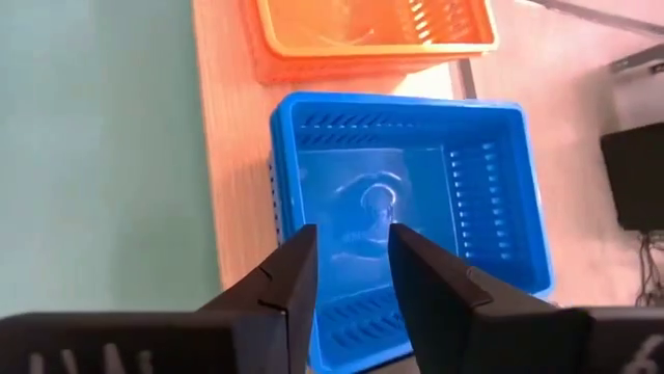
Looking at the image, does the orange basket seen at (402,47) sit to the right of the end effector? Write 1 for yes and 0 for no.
1

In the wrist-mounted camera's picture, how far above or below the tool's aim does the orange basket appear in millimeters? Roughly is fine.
61 up

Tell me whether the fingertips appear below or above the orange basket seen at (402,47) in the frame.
below

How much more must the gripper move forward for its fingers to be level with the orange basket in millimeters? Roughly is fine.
97

